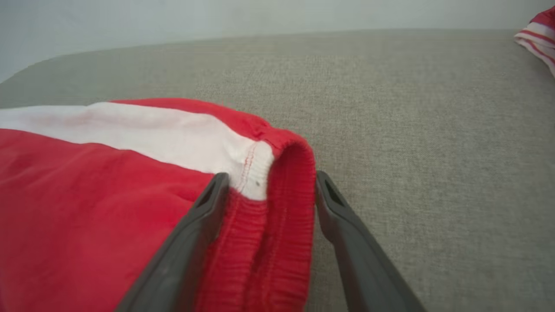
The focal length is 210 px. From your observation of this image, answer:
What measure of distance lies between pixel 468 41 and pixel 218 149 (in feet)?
0.840

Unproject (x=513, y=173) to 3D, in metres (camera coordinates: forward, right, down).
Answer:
(0.111, 0.131, 0.009)

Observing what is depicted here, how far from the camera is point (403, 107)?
146 mm

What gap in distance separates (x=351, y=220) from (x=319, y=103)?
100 millimetres

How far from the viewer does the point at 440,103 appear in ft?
0.478

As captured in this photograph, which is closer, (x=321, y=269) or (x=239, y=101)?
(x=321, y=269)

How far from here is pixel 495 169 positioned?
11.4 centimetres

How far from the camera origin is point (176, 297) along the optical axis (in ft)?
0.182

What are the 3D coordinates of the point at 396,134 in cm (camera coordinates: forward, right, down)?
(13.3, 7.6, -1.4)

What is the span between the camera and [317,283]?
0.094 meters

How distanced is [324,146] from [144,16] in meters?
0.483

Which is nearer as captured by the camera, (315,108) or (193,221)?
(193,221)

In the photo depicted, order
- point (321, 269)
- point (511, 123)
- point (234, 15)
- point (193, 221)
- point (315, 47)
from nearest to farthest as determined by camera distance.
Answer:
point (193, 221)
point (321, 269)
point (511, 123)
point (315, 47)
point (234, 15)

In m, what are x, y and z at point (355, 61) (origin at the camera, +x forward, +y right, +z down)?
(0.188, 0.070, -0.085)

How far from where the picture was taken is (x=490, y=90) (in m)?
0.151

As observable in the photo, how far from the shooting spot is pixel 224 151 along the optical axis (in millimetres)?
118

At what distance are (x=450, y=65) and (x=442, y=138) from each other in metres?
0.092

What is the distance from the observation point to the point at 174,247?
6.5 cm

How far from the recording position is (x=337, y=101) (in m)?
0.156

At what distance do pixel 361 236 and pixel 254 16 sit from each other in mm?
417

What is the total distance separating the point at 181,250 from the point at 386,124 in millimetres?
135

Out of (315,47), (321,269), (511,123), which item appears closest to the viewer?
(321,269)

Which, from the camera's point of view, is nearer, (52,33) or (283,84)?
(283,84)
